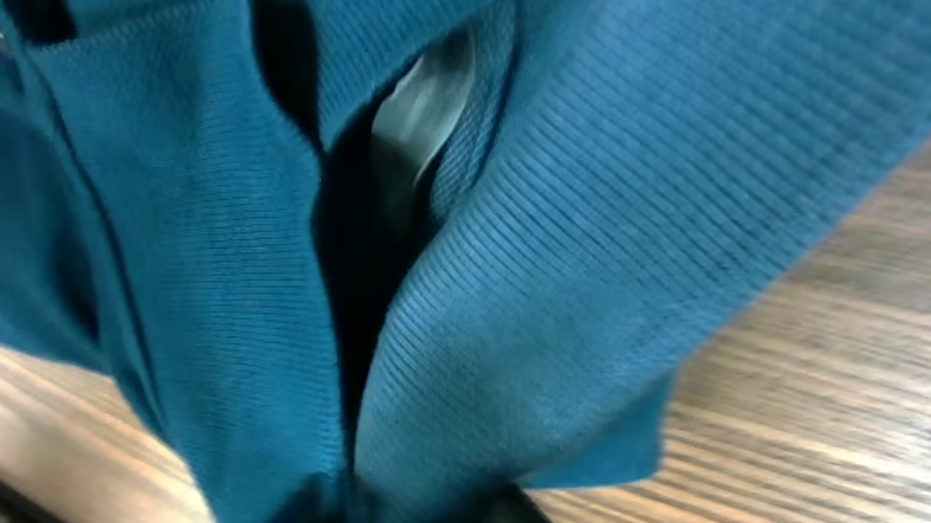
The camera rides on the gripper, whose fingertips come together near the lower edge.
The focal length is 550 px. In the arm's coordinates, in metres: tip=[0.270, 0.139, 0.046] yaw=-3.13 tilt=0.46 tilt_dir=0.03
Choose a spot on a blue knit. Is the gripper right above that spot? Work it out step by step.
Blue knit: pixel (513, 382)
Going straight down, the gripper lands at: (418, 499)
Error right in the image ≈ 0.012 m
Error up in the image ≈ 0.023 m
Image right, in the arm's axes = (cos(yaw), sin(yaw)) = (cos(-3.13), sin(-3.13)) = (-1.000, -0.012)
Image up, in the arm's axes = (-sin(yaw), cos(yaw)) = (0.012, -1.000)
Move = error right × image right + error up × image up = 0.012 × (-1.000, -0.012) + 0.023 × (0.012, -1.000) = (-0.012, -0.023) m
Target = tip + move = (0.270, 0.139) + (-0.012, -0.023) = (0.258, 0.116) m
Distance to move = √((-0.012)² + (-0.023)²) = 0.026 m
Lined up (within 0.02 m)? 0.026 ≥ 0.02, so no
